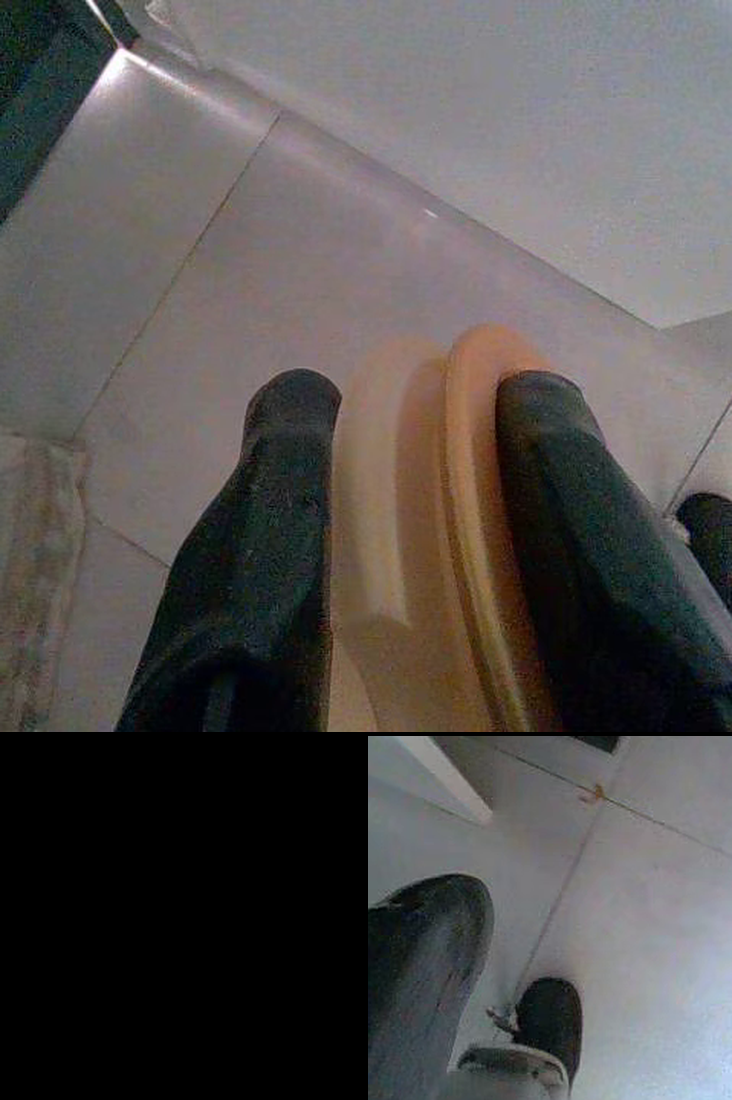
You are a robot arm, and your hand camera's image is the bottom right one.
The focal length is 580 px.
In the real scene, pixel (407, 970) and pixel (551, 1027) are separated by 53 cm, point to point.
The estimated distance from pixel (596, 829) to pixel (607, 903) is 8 cm.
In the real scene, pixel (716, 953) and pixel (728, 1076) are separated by 13 cm, point to point.
